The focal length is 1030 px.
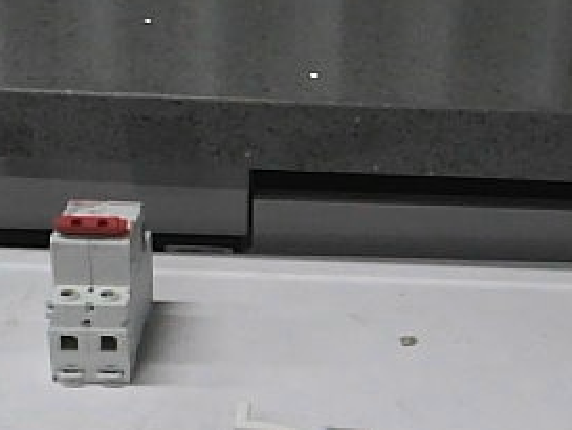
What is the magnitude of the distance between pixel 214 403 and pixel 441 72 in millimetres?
248

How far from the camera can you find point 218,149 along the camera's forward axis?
21.71 inches

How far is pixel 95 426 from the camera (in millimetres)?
442

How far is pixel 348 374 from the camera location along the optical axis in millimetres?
484

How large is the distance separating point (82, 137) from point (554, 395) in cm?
27.4

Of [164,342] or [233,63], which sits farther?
[233,63]

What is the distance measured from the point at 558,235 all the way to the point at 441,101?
112mm

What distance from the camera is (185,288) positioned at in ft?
1.819

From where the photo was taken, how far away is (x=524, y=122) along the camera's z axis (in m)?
0.537

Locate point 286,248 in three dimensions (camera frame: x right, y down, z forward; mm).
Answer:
(0, 19, 598)

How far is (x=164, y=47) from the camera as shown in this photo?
2.051 ft

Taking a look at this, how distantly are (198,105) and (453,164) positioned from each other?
139mm

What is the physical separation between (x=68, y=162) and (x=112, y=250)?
126mm

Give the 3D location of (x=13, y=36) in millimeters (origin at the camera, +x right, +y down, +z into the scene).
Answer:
(-165, -108, 634)

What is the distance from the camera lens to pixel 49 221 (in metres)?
0.587

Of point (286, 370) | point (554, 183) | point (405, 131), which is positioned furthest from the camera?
point (554, 183)

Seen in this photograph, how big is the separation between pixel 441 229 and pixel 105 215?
210mm

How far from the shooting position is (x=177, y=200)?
0.584m

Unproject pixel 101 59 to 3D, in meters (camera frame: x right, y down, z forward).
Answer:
(-0.106, -0.089, 0.598)

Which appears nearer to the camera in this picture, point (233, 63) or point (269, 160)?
point (269, 160)

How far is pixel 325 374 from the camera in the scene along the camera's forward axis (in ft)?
1.586

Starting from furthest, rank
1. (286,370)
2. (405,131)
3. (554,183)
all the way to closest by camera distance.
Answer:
(554,183), (405,131), (286,370)

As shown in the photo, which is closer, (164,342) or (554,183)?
(164,342)
